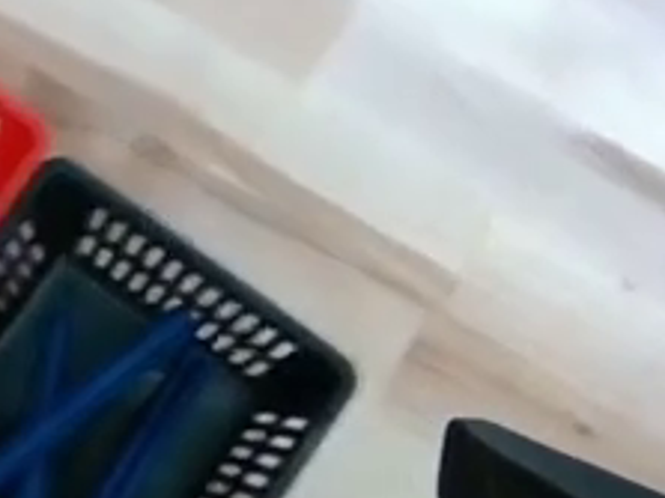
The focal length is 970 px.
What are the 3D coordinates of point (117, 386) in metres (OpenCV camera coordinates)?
(-0.066, 0.043, 0.296)

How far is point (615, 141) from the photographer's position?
39.2 centimetres

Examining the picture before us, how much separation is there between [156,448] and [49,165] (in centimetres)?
9.8

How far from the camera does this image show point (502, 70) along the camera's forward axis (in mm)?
386

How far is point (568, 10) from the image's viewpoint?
399 millimetres

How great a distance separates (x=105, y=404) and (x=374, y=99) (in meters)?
0.147

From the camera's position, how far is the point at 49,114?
13.18 inches

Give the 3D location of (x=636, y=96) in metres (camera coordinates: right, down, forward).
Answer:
(0.107, -0.055, 0.398)

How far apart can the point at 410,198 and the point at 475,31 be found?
0.070 m

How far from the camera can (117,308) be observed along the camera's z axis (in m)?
0.323

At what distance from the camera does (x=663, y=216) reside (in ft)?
1.283

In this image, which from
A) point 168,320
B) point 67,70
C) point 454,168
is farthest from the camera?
point 454,168

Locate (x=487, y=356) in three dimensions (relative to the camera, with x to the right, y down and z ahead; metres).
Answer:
(0.051, 0.038, 0.361)

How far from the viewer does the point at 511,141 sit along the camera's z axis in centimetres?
38.1

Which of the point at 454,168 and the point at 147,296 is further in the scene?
the point at 454,168

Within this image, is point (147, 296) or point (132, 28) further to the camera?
point (132, 28)

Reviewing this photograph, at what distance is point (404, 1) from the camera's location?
38.2 cm

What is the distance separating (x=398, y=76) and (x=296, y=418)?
0.464 ft

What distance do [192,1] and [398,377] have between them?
0.153 meters

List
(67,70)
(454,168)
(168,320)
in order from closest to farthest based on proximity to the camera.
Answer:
1. (168,320)
2. (67,70)
3. (454,168)

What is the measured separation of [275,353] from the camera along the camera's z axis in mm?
304

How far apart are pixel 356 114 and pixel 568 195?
0.268ft

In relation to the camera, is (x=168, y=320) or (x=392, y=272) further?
(x=392, y=272)
